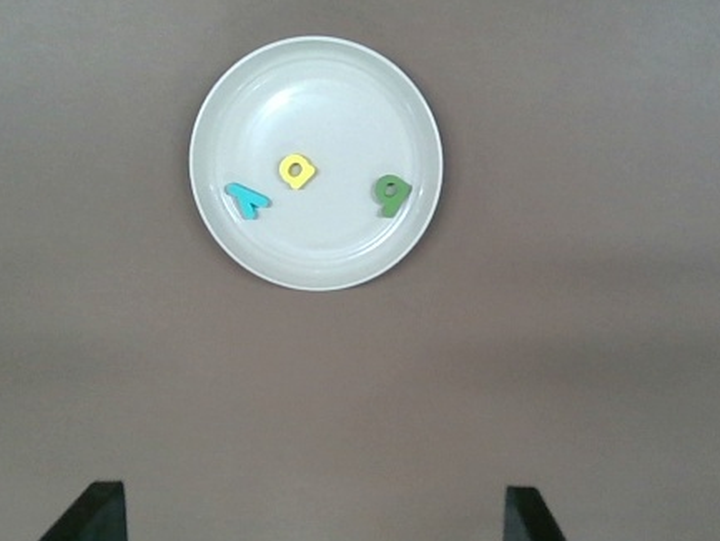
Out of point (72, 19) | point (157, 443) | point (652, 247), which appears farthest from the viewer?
point (157, 443)

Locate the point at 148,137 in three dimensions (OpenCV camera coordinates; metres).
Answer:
(-0.172, -0.109, 0.523)

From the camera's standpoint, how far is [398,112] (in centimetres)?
50.6

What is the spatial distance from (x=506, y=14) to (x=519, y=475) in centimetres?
40.0

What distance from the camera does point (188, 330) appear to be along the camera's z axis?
562 millimetres

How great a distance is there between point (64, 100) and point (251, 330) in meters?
0.242

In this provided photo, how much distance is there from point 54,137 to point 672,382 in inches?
22.41

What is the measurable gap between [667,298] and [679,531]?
9.09 inches

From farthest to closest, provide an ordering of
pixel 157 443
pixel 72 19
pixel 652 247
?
pixel 157 443 → pixel 652 247 → pixel 72 19

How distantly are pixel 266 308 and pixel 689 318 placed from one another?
1.202ft

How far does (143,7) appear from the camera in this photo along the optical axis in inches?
19.66

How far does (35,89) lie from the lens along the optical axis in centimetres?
51.4

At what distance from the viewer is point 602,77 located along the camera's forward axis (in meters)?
0.510

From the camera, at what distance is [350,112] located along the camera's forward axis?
1.682 feet

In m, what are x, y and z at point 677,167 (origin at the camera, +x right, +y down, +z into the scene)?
(0.262, -0.085, 0.526)

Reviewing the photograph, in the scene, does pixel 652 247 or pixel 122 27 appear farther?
pixel 652 247

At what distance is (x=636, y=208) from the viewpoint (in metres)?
0.534

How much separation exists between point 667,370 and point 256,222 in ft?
1.251

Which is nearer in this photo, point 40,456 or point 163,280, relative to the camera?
point 163,280

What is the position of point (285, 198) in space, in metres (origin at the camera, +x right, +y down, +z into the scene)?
(-0.061, -0.059, 0.530)

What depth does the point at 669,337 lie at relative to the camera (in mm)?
559

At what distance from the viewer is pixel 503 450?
1.920 feet
